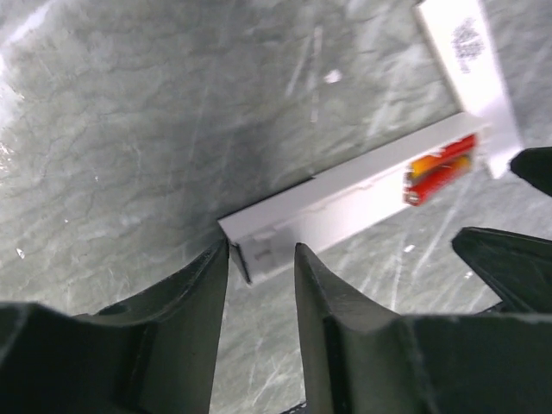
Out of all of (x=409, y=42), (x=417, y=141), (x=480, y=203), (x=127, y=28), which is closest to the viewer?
(x=127, y=28)

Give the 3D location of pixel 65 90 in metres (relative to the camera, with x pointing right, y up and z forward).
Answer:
(-0.067, 0.038, 0.107)

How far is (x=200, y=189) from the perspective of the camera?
0.475ft

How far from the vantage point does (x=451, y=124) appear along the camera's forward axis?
0.18 metres

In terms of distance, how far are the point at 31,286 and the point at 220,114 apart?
101mm

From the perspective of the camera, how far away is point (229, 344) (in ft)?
0.66

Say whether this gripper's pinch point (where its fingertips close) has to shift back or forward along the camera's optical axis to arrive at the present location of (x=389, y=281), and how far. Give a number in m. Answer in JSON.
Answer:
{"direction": "forward", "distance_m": 0.098}

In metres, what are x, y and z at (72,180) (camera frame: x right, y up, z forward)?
(-0.073, 0.010, 0.121)

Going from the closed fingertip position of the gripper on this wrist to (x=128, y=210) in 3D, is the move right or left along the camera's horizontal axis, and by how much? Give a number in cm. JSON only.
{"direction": "left", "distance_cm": 5.3}

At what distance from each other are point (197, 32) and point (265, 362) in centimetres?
20.0

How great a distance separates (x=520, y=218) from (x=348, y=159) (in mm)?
218

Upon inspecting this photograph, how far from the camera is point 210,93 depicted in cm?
12.8

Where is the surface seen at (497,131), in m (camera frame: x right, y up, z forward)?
(0.141, 0.049, 0.212)

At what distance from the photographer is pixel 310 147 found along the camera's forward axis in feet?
0.52

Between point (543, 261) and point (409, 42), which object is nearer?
point (543, 261)

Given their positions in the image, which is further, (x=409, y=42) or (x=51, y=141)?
(x=409, y=42)

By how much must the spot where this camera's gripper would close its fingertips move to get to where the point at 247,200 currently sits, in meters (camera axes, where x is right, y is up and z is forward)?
(-0.007, 0.022, 0.009)

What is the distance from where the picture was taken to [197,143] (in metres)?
0.14

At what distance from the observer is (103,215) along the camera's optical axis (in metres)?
0.13

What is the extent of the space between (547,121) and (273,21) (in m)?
0.23

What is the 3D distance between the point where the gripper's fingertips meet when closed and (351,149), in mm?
69

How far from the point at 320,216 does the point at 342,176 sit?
0.02 m

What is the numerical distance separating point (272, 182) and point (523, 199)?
0.790 feet

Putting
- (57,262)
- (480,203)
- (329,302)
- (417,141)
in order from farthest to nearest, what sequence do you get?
(480,203)
(417,141)
(57,262)
(329,302)

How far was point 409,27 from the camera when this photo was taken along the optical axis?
15.2 cm

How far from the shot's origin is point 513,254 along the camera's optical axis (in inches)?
4.92

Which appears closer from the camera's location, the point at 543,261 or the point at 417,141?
the point at 543,261
